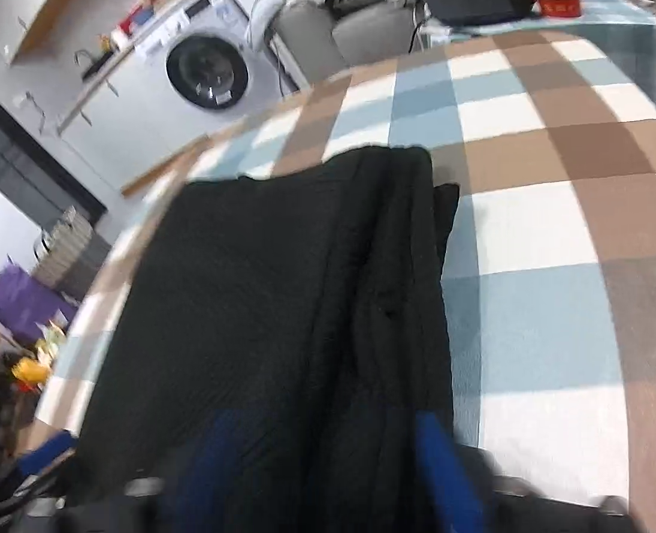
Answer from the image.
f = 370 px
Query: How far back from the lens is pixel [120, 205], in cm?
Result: 320.7 cm
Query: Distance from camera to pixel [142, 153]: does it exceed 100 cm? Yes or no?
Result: Yes
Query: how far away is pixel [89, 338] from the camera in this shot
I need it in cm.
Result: 39.8 cm
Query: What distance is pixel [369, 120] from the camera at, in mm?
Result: 345 mm
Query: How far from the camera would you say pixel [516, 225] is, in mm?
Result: 192 mm
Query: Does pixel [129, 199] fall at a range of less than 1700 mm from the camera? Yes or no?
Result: No
